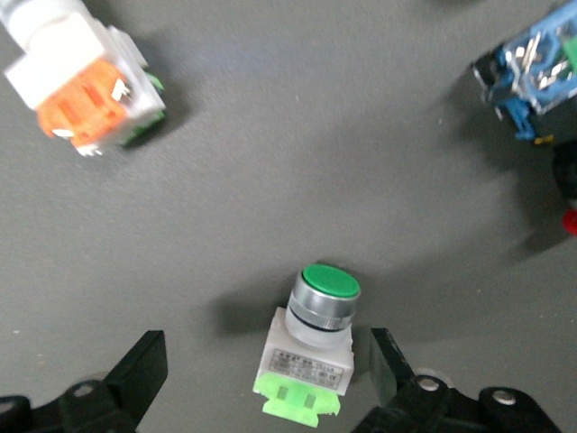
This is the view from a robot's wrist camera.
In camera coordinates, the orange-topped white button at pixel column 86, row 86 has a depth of 121 mm.
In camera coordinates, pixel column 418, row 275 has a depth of 154 mm.
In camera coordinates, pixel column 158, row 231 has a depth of 163 mm.
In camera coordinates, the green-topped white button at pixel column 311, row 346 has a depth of 139 mm.
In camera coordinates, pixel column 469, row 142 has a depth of 137 mm.
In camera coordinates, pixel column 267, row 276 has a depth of 162 mm.
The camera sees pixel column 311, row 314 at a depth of 137 mm.
